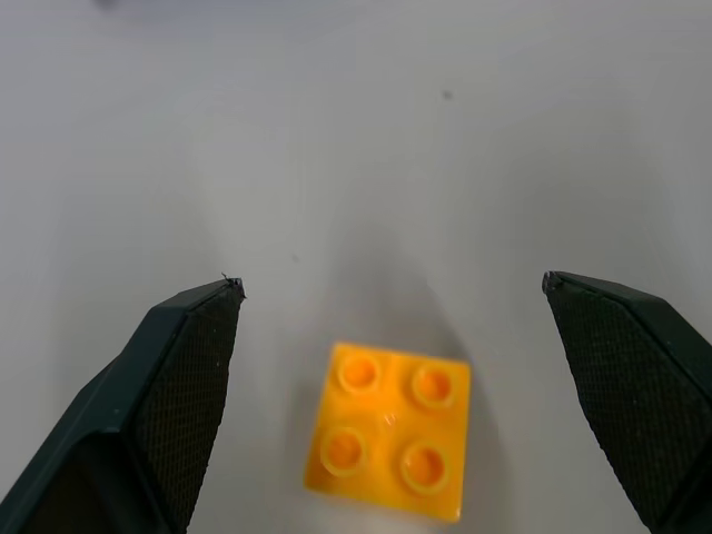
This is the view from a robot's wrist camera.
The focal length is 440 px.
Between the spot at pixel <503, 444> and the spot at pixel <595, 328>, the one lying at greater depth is the spot at pixel <503, 444>.
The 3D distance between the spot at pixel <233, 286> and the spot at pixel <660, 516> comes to 8 centimetres.
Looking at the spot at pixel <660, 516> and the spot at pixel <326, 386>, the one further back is the spot at pixel <326, 386>.
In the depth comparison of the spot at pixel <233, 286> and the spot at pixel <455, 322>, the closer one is the spot at pixel <233, 286>.
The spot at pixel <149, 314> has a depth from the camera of 7 centimetres.
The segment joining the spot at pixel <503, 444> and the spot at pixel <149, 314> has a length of 9 centimetres.
